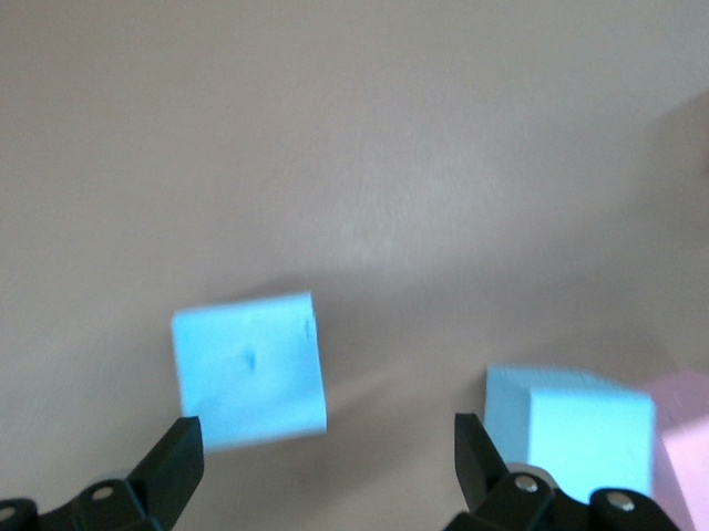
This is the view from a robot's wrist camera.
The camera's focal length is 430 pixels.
**Check which of the point at [565, 209] and the point at [585, 429] is farther from the camera. Reply in plain English.**
Farther: the point at [565, 209]

